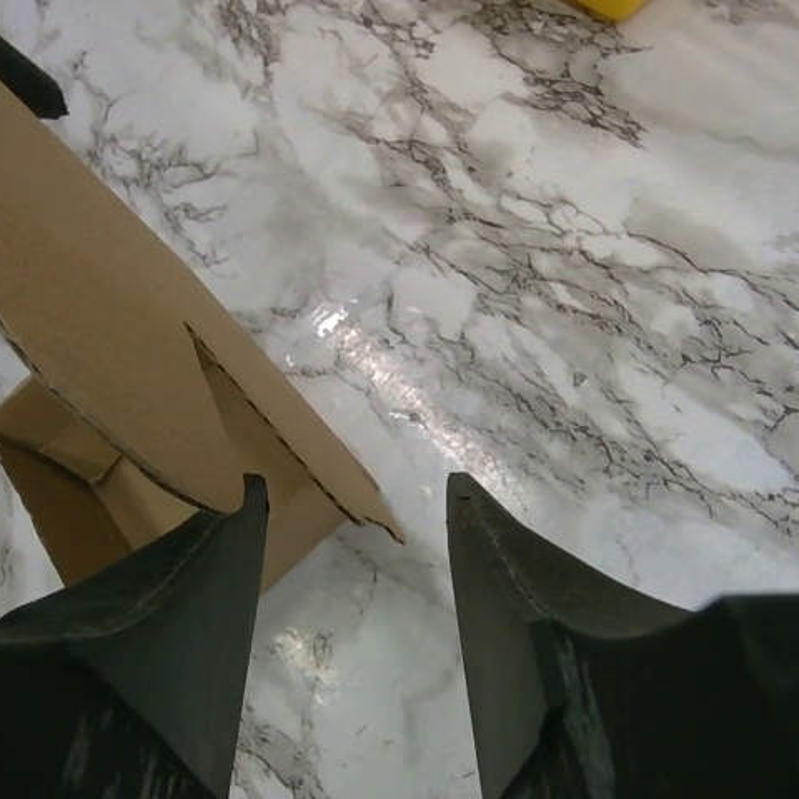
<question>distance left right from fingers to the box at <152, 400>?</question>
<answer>It's 2.8 centimeters left.</answer>
